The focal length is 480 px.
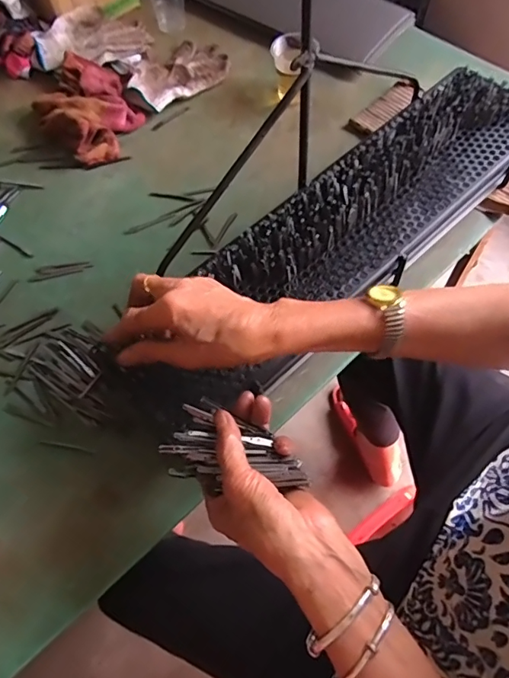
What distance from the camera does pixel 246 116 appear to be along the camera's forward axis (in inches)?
28.92

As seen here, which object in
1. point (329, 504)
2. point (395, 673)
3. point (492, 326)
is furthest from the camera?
point (329, 504)

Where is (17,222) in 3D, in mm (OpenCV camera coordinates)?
(-321, -158, 649)

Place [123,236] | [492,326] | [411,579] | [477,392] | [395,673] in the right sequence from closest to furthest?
[395,673], [492,326], [411,579], [477,392], [123,236]

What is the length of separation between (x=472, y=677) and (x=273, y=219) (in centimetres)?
44.3

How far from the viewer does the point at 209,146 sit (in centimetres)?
70.6

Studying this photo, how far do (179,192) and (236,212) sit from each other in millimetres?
89

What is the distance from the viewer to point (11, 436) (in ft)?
1.67

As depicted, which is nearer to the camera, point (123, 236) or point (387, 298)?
point (387, 298)

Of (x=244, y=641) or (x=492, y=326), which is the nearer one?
(x=492, y=326)

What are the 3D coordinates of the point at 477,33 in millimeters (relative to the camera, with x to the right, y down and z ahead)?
(735, -1008, 1578)

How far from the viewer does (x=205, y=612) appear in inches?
20.02

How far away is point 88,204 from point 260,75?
0.35 meters

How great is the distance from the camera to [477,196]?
573 millimetres

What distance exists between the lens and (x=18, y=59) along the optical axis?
0.77 m

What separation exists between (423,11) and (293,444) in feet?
4.57

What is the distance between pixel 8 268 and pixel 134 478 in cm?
33.1

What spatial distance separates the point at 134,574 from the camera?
0.51 metres

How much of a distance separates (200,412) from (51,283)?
328 mm

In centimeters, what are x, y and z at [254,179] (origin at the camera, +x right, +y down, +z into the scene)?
(-0.1, -22.0, 65.9)

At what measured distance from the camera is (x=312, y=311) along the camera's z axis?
394mm

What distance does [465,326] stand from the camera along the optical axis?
380 mm
